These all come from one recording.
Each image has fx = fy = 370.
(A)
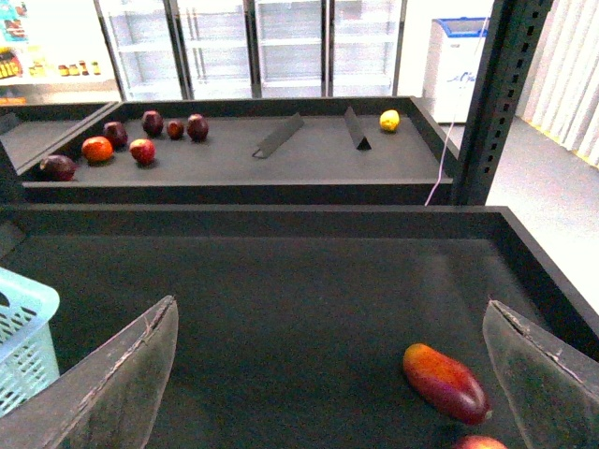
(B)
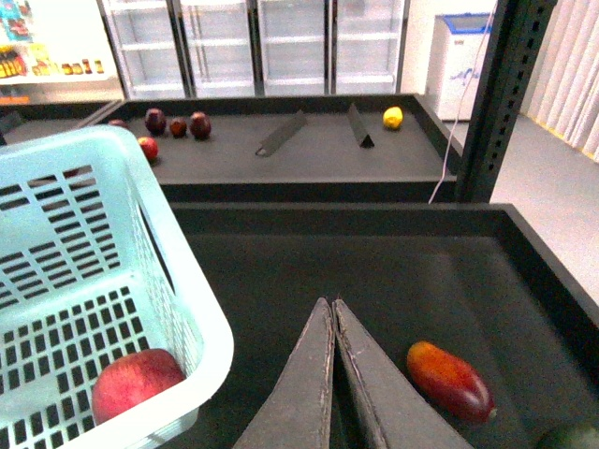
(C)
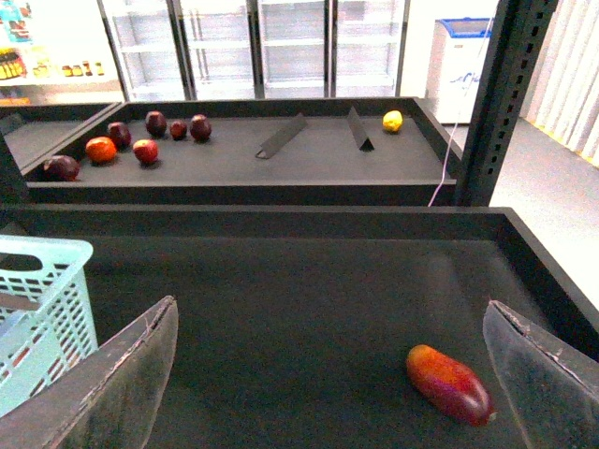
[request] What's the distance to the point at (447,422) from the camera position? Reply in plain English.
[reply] That's 46.6 centimeters.
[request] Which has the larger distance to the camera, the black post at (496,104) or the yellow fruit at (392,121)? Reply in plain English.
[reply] The yellow fruit is the more distant one.
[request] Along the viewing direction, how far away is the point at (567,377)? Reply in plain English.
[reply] It's roughly 7.2 centimeters from the lens.
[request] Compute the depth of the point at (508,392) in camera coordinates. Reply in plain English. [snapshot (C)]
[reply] 9.0 centimeters from the camera.
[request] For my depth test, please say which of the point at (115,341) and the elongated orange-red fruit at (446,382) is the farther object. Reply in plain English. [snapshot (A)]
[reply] I'd go with the elongated orange-red fruit at (446,382).
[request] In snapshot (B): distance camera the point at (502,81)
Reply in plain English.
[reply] Roughly 65.1 centimeters.
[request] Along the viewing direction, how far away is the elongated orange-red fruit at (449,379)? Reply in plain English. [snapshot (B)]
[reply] I'd estimate 47.1 centimeters.
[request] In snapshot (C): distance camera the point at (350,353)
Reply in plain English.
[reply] Depth: 56.6 centimeters.
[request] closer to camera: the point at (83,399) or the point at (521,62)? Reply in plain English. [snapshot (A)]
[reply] The point at (83,399) is closest.
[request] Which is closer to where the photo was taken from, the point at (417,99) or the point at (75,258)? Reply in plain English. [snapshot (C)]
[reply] The point at (75,258) is nearer.
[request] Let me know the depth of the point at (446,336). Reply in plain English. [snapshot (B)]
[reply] Around 58.3 centimeters.
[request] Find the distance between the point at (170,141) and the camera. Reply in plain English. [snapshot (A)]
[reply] Its depth is about 132.4 centimeters.
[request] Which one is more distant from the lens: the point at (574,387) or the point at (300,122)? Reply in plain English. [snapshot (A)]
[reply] The point at (300,122) is further.
